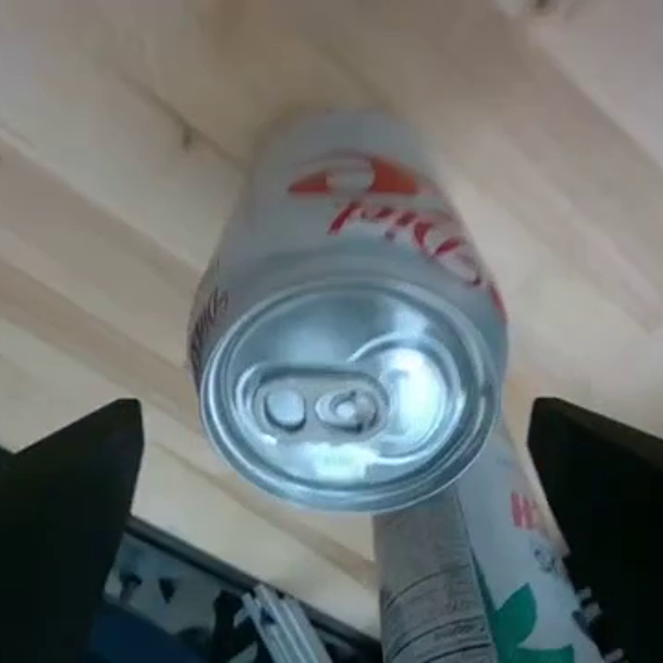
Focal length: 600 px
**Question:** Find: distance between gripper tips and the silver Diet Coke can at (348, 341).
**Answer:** 1.7 cm.

